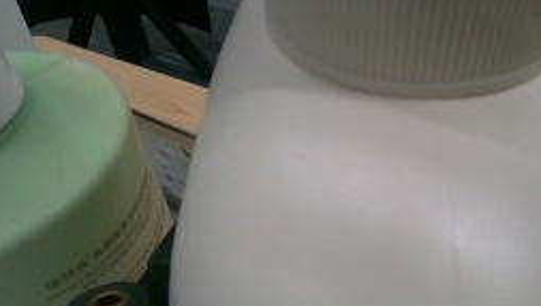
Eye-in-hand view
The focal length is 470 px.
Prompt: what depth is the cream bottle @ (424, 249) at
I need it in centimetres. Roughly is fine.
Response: 6 cm

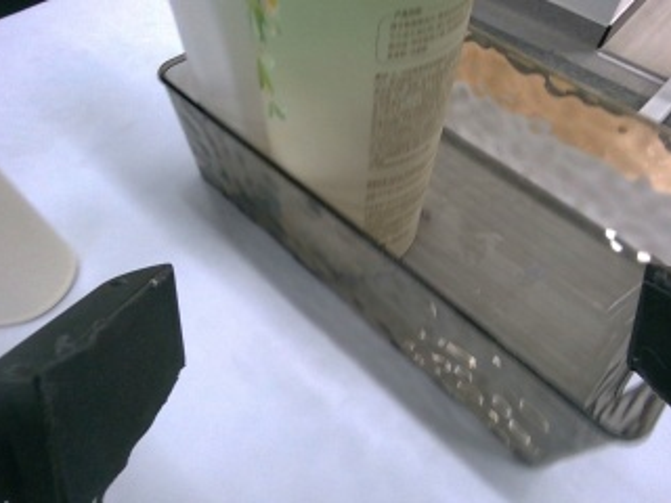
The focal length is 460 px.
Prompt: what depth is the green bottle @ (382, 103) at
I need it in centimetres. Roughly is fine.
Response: 15 cm

